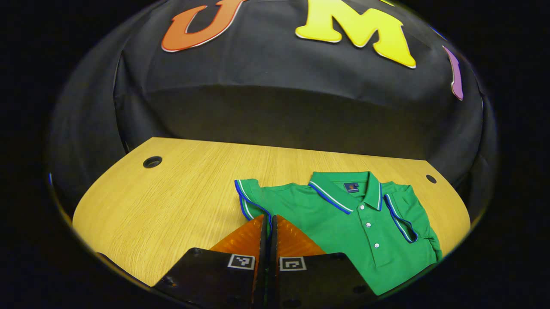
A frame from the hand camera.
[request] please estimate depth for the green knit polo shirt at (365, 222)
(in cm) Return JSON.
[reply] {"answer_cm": 16.8}
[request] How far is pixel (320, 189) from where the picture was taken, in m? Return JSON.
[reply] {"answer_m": 0.234}
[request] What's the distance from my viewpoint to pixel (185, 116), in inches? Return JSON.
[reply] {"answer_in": 11.8}
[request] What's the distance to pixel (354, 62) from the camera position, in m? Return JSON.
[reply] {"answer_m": 0.202}
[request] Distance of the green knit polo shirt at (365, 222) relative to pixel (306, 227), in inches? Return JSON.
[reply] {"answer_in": 4.2}
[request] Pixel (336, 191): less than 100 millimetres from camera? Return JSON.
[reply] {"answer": false}
